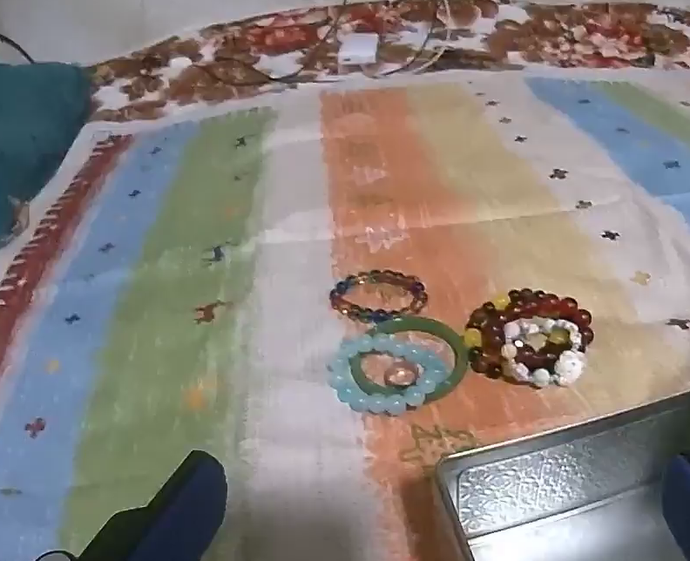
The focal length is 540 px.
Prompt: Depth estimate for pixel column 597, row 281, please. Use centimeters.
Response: 37.3 centimeters

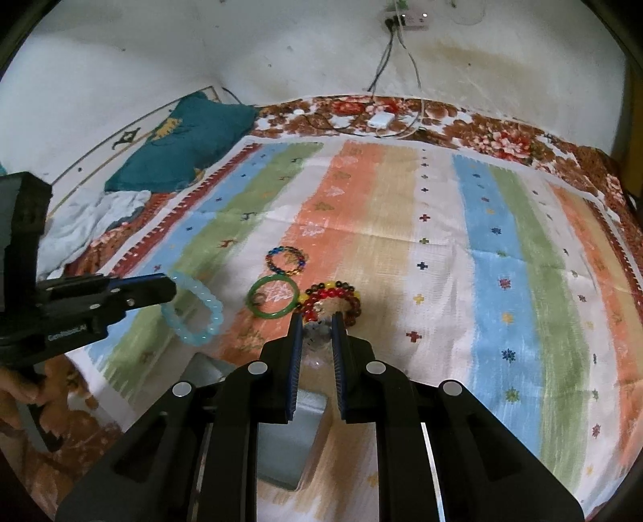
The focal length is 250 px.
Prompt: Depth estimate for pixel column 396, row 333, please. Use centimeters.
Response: 27.9 centimeters

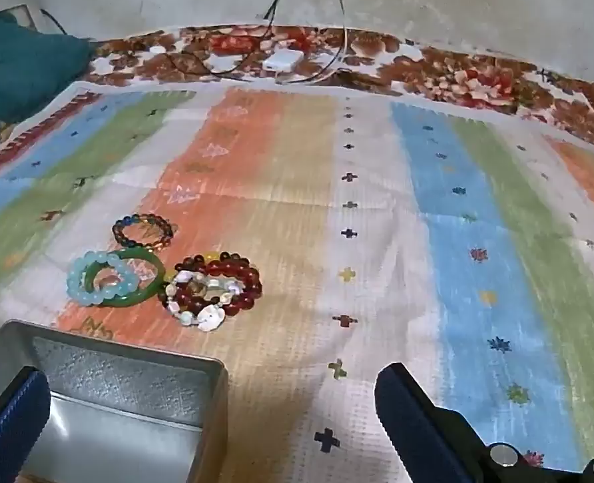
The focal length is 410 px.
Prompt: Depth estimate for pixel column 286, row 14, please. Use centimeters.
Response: 102.3 centimeters

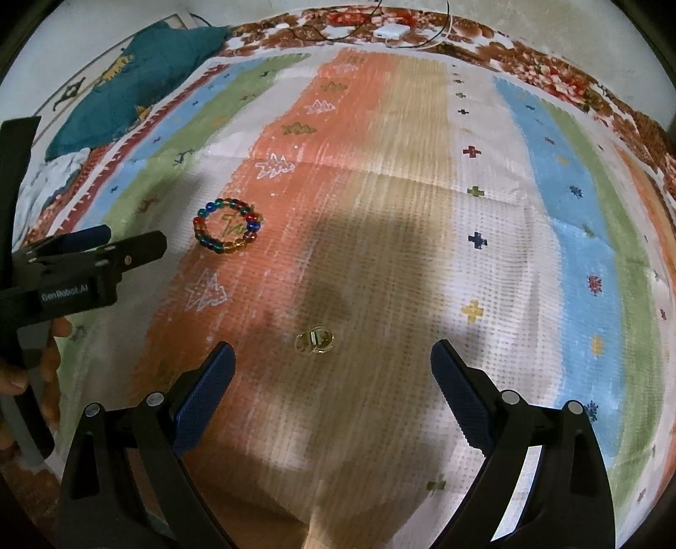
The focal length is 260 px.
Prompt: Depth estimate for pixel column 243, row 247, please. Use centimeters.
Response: 19.3 centimeters

